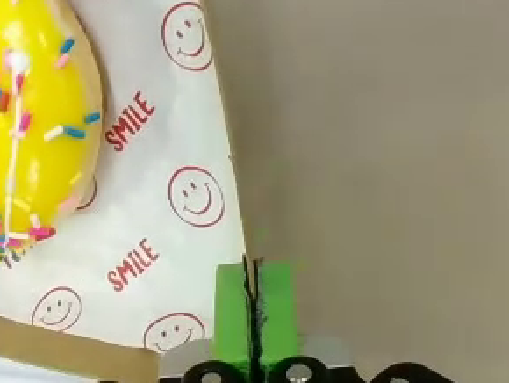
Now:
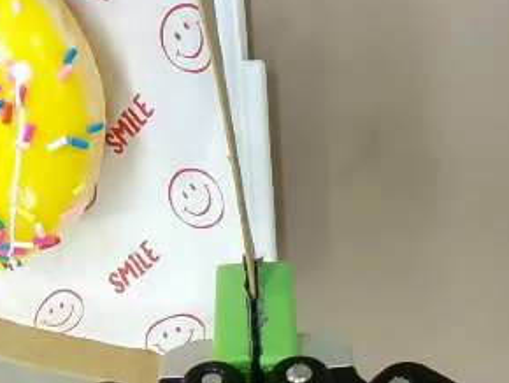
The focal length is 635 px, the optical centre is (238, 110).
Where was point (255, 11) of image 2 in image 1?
out of view
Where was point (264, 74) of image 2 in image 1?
hidden
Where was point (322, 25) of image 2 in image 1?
out of view
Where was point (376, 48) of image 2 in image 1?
[326, 10]
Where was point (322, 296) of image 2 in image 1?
hidden
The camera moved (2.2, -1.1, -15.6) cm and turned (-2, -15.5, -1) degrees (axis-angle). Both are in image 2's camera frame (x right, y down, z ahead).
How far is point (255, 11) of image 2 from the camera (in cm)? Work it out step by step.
Same point in image 1: out of view, so can't triangulate
Depth by eye ≈ 43.9 cm
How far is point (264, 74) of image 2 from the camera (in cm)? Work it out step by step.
Same point in image 1: hidden, so can't triangulate
Depth by eye ≈ 42.3 cm
